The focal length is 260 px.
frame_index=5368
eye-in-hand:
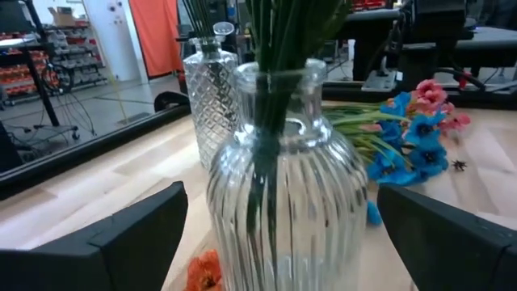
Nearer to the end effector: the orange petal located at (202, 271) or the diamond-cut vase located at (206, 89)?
The orange petal
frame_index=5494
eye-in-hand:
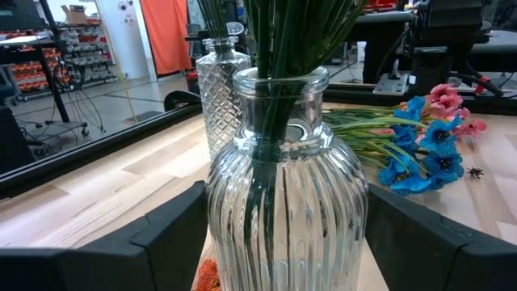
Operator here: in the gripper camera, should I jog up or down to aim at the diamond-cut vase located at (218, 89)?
Up
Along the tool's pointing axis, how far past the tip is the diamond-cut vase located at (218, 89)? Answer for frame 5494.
150 mm
